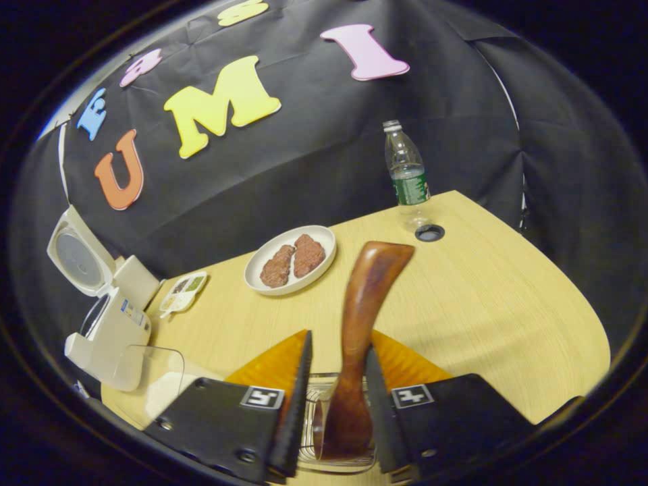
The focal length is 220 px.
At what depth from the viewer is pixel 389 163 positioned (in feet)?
1.132

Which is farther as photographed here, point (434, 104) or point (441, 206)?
point (434, 104)

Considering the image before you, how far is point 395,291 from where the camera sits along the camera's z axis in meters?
0.285

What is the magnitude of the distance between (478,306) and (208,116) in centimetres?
81.7

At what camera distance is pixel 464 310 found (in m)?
0.209

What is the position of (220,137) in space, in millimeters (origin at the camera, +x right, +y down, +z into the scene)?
(-318, -365, 533)

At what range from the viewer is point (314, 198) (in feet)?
2.112

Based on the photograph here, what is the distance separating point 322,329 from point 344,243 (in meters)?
0.222

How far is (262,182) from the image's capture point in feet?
2.001

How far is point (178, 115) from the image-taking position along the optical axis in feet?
1.531

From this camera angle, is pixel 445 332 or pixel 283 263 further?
pixel 283 263

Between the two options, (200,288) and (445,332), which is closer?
(445,332)

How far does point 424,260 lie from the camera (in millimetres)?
315

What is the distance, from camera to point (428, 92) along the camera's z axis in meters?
0.452

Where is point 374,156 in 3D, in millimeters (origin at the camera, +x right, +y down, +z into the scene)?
(146, -288, 577)

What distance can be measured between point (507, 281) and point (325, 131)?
0.582 meters

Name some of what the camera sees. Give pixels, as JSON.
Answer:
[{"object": "wire-mesh chopstick holder", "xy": [320, 446]}]
